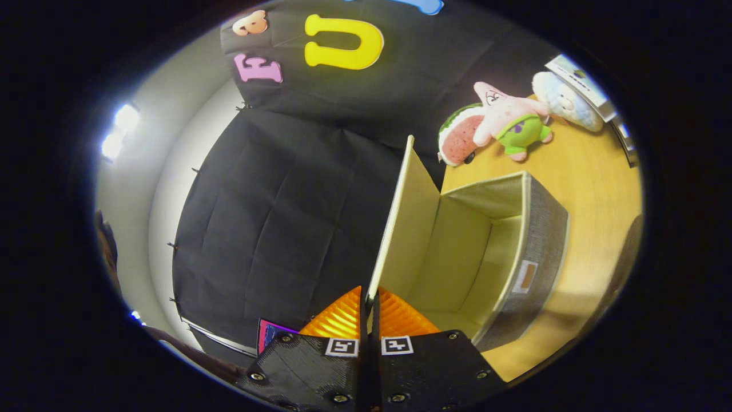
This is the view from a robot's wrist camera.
(1) What's farther from the viewpoint: the watermelon-slice plush located at (457,137) or pixel (303,96)?
Solution: Pixel (303,96)
(2) Pixel (303,96) to the watermelon-slice plush located at (457,137), how far? Report lengths in millimeters.
Solution: 770 mm
(3) Pixel (471,156): how much farther than pixel (483,108)? Report lengths in millimeters.
Solution: 191 mm
(4) What depth does the camera see pixel (257,213) at? Report lengths in millimeters.
Solution: 860 mm
(5) Which is farther from the spot the photo was taken from, pixel (516,125) or pixel (499,300)?
Solution: Pixel (516,125)
